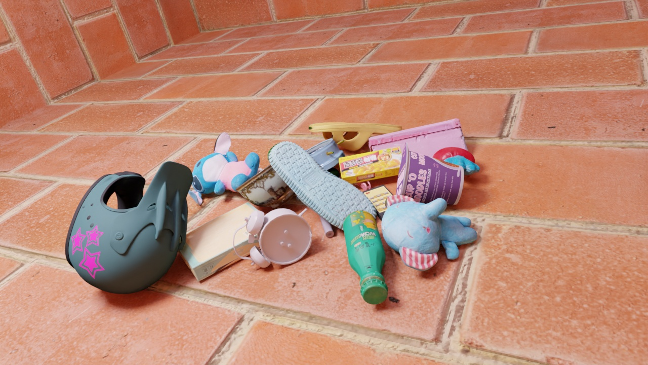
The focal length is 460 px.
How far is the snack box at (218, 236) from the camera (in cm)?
101.1
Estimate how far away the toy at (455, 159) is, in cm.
105.9
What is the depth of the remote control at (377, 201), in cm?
102.9
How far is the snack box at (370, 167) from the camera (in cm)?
111.4
